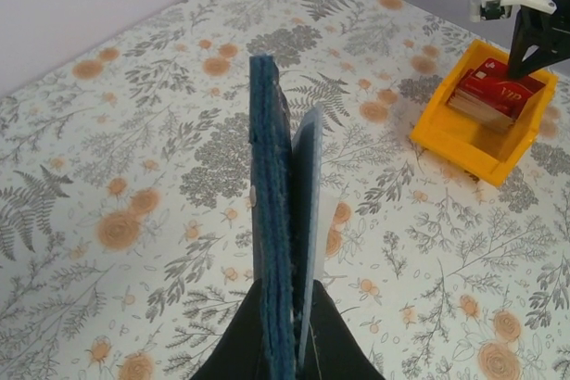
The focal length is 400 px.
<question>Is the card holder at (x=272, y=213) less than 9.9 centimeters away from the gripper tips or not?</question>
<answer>Yes.</answer>
